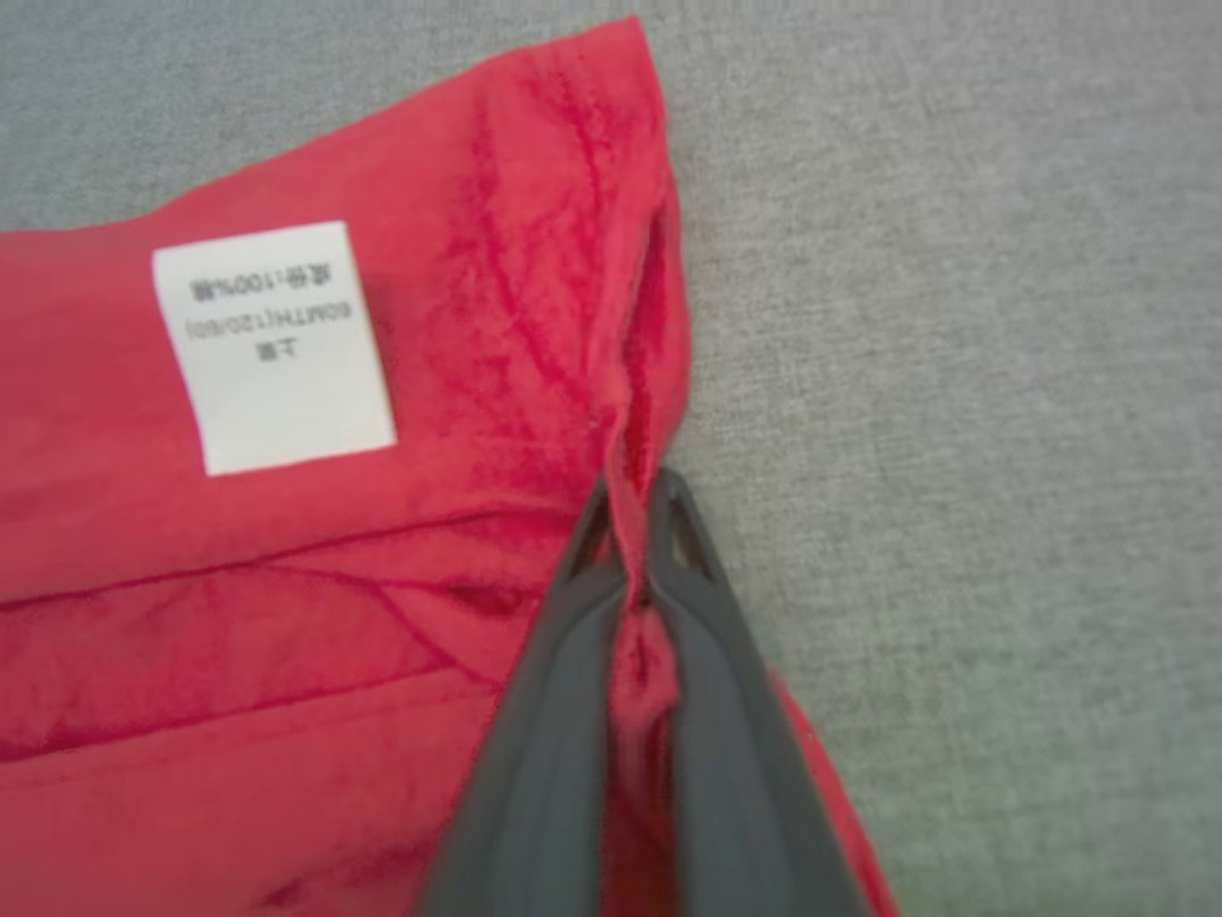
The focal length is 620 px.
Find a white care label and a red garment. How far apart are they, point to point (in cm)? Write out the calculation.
White care label: pixel (261, 301), depth ≈ 8.3 cm
Red garment: pixel (217, 647), depth ≈ 9.5 cm
Offset across the image ≈ 5.3 cm
Depth offset = 9.5 − 8.3 = 1.2 cm
Distance = √(offset across the image² + depth offset²) = √(5.3² + 1.2²) = 5.4 cm
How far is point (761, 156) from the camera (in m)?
0.114
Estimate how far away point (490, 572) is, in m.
0.093
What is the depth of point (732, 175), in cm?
11.3
